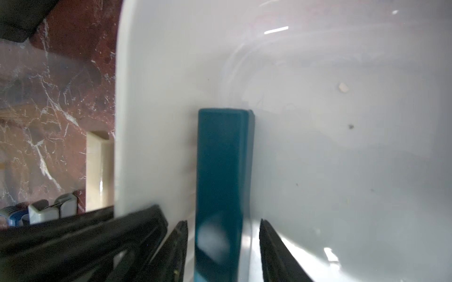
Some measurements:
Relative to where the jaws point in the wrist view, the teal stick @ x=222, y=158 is five centimetres up.
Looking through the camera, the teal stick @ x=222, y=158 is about eight centimetres away.
